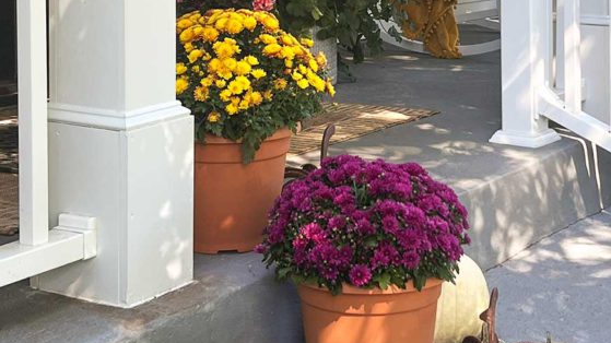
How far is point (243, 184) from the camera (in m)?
2.434
